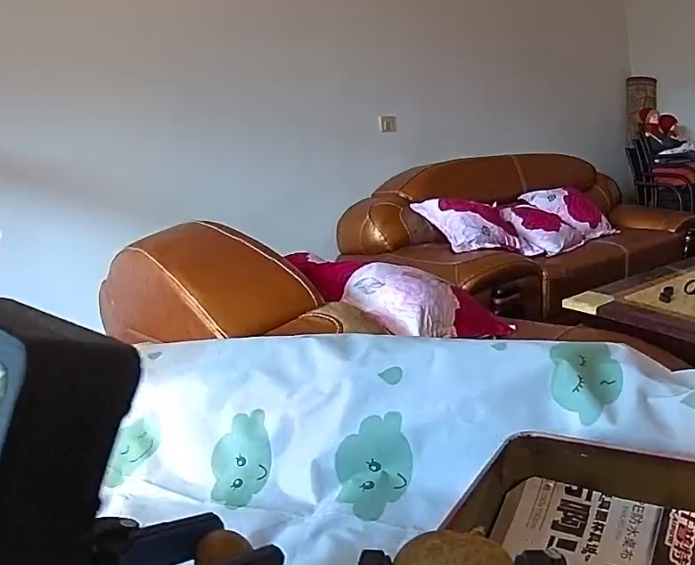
- The spot at pixel (271, 83) vs the spot at pixel (375, 312), which is nearer the lens? Answer in a sentence.
- Between the spot at pixel (375, 312) and the spot at pixel (271, 83), the nearer to the camera turns out to be the spot at pixel (375, 312).
- What's the z-distance of the spot at pixel (405, 158) from the camera? Answer in a sentence.
- The spot at pixel (405, 158) sits 300 cm from the camera.
- Can you measure the spot at pixel (375, 312) to the spot at pixel (598, 530)? Answer in a sentence.
- distance from the spot at pixel (375, 312) to the spot at pixel (598, 530) is roughly 116 cm
- Quick one: depth of the spot at pixel (9, 479)? Answer in a sentence.
- The spot at pixel (9, 479) is at a depth of 8 cm.
- How far do you reckon the spot at pixel (405, 158) is from the spot at pixel (229, 372)? Answer in a sentence.
- The spot at pixel (229, 372) lies at a distance from the spot at pixel (405, 158) of about 277 cm.
- Give the range difference of the spot at pixel (138, 89) relative to the spot at pixel (229, 372). Answer in a sentence.
- How much farther the spot at pixel (138, 89) is than the spot at pixel (229, 372) from the camera: 187 cm.
- Along the viewing direction, how far away is the spot at pixel (598, 530)? Answer in a sentence.
- Relative to the camera, the spot at pixel (598, 530) sits at a depth of 21 cm.
